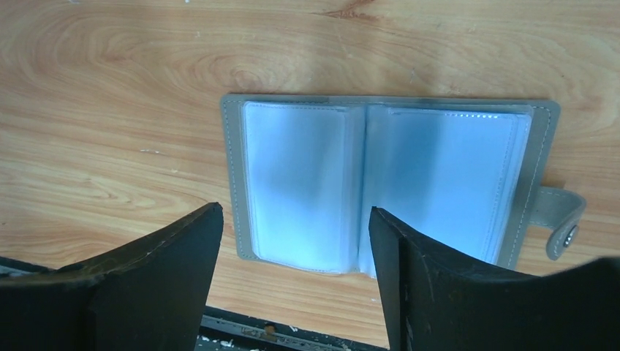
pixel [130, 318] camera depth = 7.3 centimetres
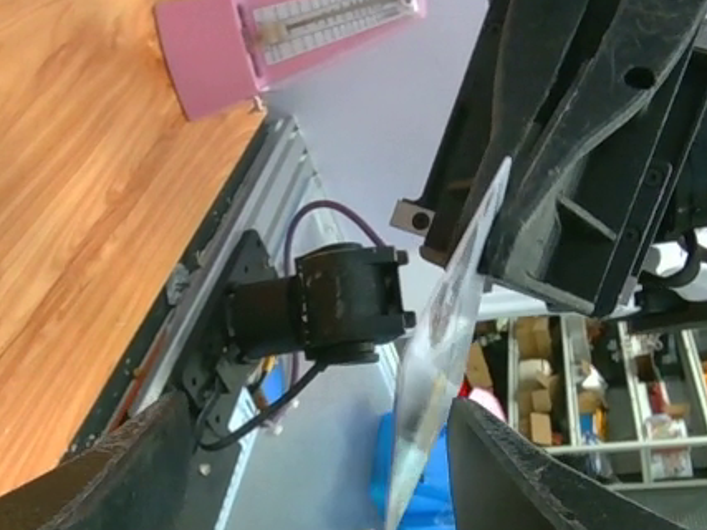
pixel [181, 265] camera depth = 54.7 centimetres
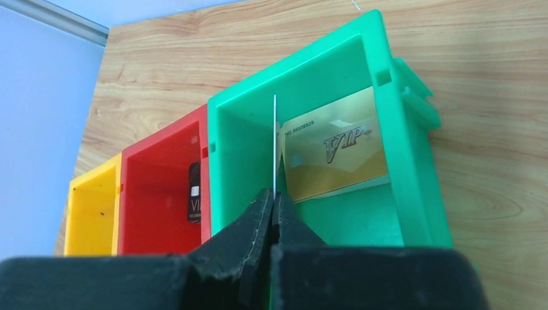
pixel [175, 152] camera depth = 27.7 centimetres
